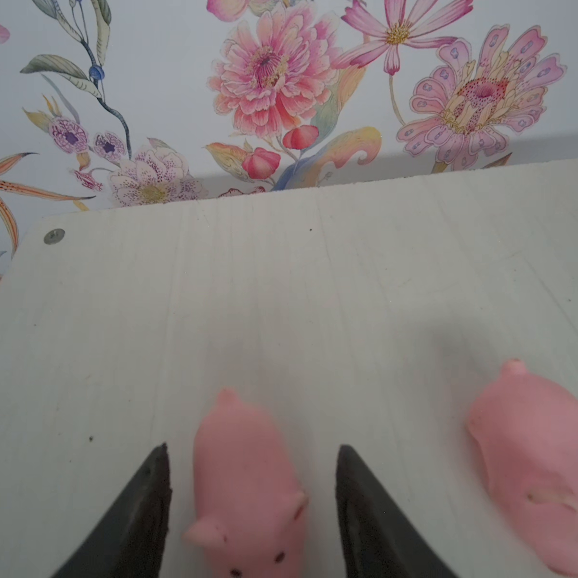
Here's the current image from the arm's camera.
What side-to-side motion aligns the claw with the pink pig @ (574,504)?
Right by 0.075 metres.
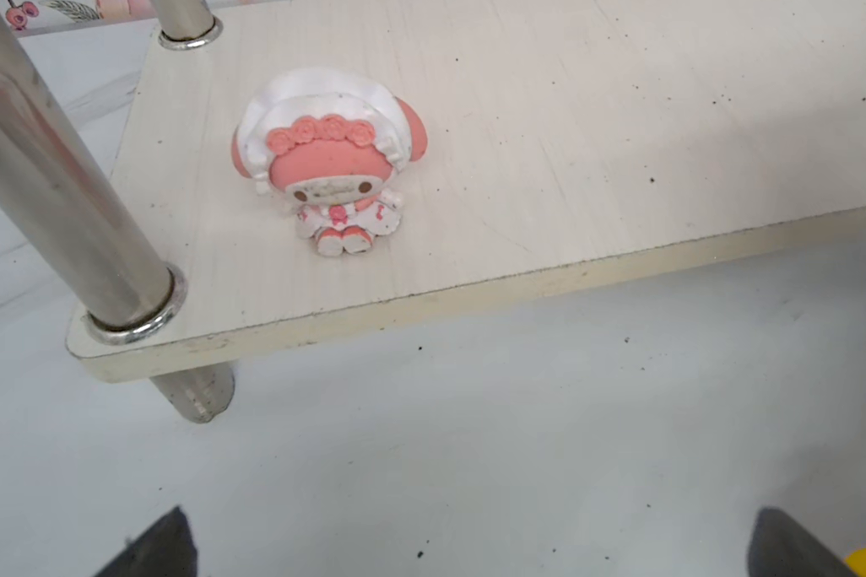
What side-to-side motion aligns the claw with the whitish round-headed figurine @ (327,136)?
Left by 0.043 metres.
